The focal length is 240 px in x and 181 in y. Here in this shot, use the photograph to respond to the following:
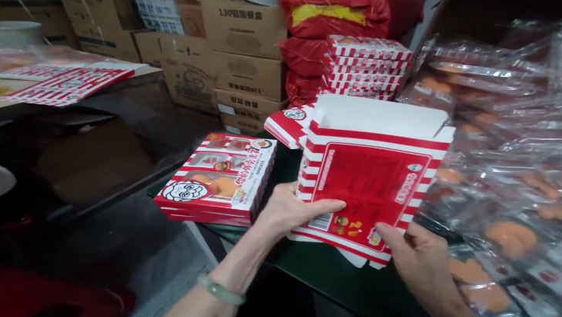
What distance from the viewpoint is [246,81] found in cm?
151.9

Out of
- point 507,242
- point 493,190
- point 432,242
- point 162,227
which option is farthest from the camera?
point 162,227

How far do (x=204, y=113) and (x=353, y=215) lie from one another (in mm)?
1875

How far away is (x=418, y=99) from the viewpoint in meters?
0.56

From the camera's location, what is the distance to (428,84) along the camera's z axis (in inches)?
24.25

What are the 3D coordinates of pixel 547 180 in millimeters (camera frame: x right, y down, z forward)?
(483, 53, 397)

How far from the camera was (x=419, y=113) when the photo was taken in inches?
8.69

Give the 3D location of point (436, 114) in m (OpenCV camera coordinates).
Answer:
(0.148, -0.056, 0.221)

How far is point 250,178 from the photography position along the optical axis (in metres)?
0.37

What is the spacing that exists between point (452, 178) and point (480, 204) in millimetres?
94

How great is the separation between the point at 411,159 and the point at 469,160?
34.4 centimetres

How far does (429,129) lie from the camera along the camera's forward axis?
0.740 ft

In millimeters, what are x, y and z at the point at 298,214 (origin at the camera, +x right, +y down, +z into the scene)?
(20, 84, 272)

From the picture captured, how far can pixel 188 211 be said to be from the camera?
34.8 cm

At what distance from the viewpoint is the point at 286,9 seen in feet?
3.46

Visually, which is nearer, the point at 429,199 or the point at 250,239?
the point at 250,239

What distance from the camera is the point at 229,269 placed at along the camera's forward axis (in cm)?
26.1

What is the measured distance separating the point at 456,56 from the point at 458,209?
463mm

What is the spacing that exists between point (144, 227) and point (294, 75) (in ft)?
4.26

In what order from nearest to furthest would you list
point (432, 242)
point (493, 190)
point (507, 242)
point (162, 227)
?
point (432, 242) < point (507, 242) < point (493, 190) < point (162, 227)

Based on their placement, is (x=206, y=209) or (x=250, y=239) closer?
(x=250, y=239)

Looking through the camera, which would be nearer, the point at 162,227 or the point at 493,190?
the point at 493,190

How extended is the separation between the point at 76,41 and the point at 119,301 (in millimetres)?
2444
